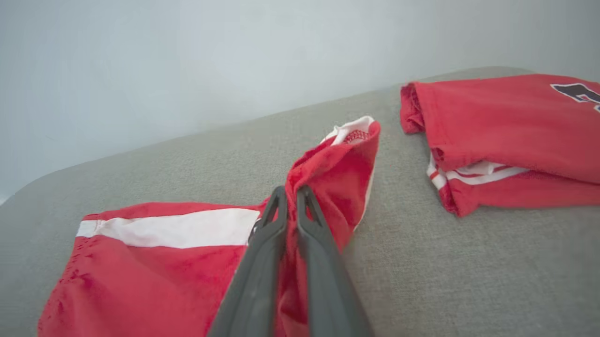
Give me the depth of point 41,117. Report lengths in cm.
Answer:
about 56.4 centimetres
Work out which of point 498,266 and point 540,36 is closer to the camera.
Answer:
point 498,266
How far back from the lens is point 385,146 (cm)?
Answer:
about 23.9 centimetres
